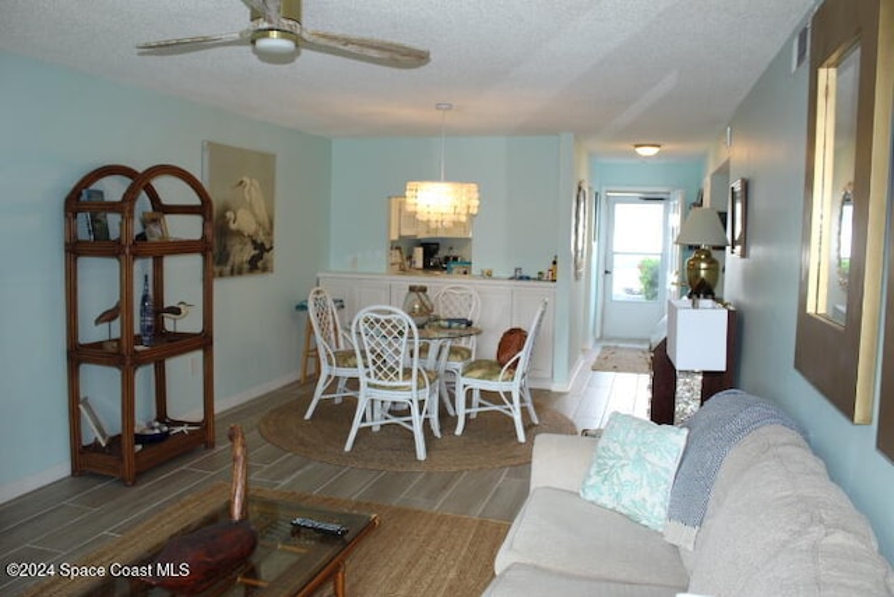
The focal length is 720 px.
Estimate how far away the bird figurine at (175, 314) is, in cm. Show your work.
Edges: (192, 303), (173, 329)
True span ≈ 19.7 cm
Span in the image = √((192 - 173)² + (329 - 303)²) = 32 px
Depth = focal length × true span / span in the image = 720 × 19.7 / 32 = 443.2 cm
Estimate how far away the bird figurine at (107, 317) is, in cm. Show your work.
Edges: (120, 300), (110, 339)
True span ≈ 22.4 cm
Span in the image = √((120 - 110)² + (339 - 300)²) = 40 px
Depth = focal length × true span / span in the image = 720 × 22.4 / 40 = 403.2 cm
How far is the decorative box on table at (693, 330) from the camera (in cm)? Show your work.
Edges: (699, 299), (699, 372)
True span ≈ 35.7 cm
Span in the image = 372 - 299 = 73 px
Depth = focal length × true span / span in the image = 720 × 35.7 / 73 = 352.1 cm
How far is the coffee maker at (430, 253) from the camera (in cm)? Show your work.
Edges: (430, 241), (430, 269)
True span ≈ 30.0 cm
Span in the image = 269 - 241 = 28 px
Depth = focal length × true span / span in the image = 720 × 30.0 / 28 = 771.4 cm
